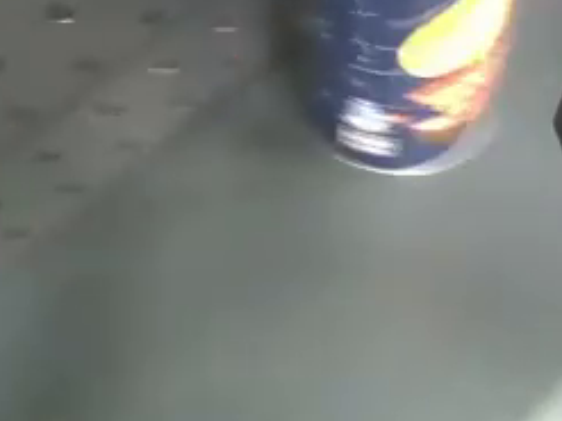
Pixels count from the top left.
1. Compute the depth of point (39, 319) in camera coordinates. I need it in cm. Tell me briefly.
The distance from the camera to point (39, 319) is 25 centimetres.
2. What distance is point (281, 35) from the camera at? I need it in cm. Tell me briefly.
Measured from the camera, point (281, 35) is 28 centimetres away.
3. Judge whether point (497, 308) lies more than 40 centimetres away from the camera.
No.
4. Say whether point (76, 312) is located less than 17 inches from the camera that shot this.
Yes.
